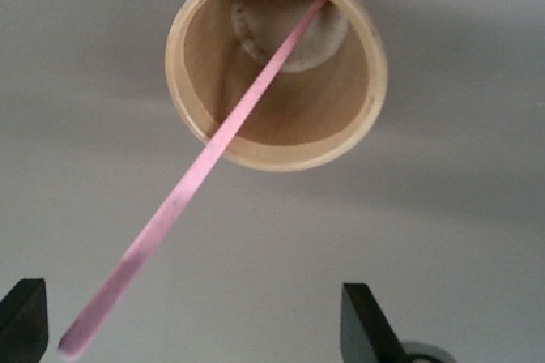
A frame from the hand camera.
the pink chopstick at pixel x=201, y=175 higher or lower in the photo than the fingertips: higher
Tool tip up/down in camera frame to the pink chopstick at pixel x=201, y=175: up
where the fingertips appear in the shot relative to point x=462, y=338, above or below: above
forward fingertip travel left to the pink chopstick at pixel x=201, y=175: 1.4 cm
